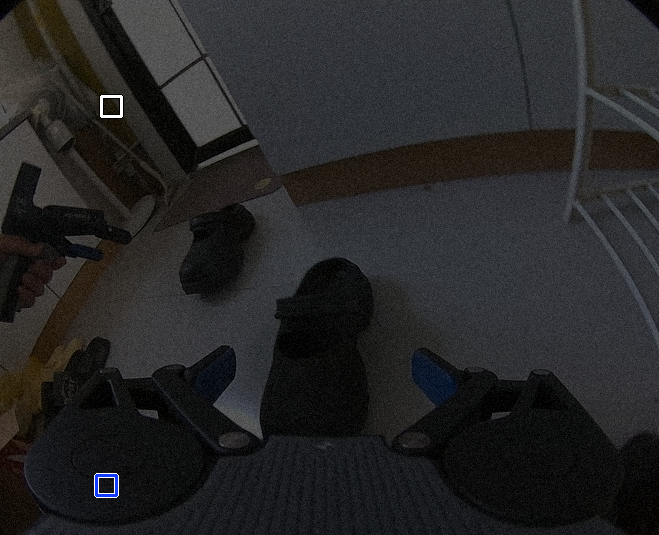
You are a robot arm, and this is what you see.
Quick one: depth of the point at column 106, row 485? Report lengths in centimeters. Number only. 3.4
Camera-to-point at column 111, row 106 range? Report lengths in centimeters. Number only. 97.1
